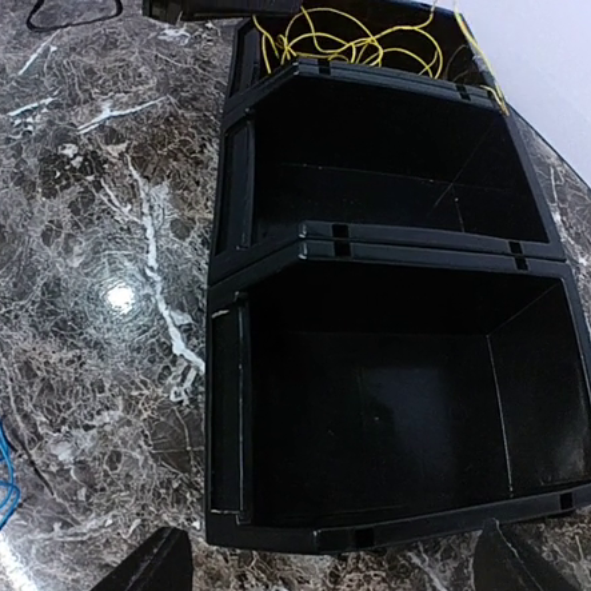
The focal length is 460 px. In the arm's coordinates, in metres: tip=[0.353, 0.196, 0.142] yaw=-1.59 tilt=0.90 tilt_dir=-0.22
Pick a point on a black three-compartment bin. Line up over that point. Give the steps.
Black three-compartment bin: pixel (404, 392)
Spot straight below the gripper: (292, 541)
Offset right in the image ~ 0.072 m
Offset up in the image ~ 0.076 m
Image right, in the arm's axes = (cos(yaw), sin(yaw)) = (cos(-1.59), sin(-1.59)) = (-0.019, -1.000)
Image up, in the arm's axes = (-sin(yaw), cos(yaw)) = (1.000, -0.019)
Move = offset right * image right + offset up * image up = 0.072 * (-0.019, -1.000) + 0.076 * (1.000, -0.019) = (0.075, -0.073) m
New position = tip + move = (0.353, 0.196) + (0.075, -0.073) = (0.428, 0.123) m
Distance to move = sqrt(0.075**2 + (-0.073)**2) = 0.105 m
Lined up before the move (within 0.02 m)? 0.105 >= 0.02, so no
